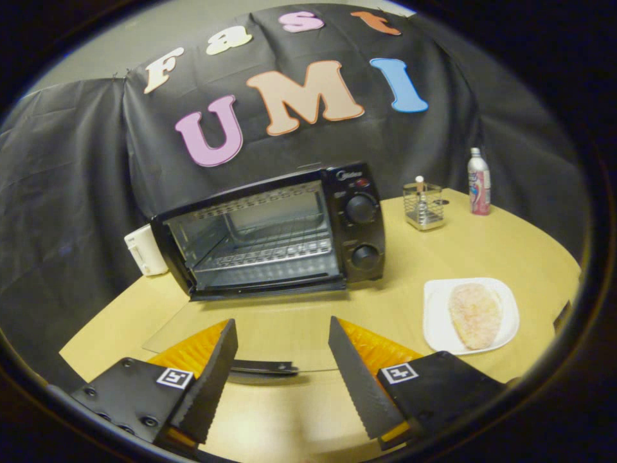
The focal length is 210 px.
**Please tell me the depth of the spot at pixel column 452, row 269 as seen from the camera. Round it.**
The depth is 28 centimetres.

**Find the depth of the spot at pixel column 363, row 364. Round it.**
Roughly 8 centimetres.

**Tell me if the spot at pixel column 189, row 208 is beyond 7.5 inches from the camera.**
Yes

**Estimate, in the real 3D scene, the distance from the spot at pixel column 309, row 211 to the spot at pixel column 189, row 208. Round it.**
~28 centimetres

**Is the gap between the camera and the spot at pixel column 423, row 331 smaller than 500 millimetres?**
Yes

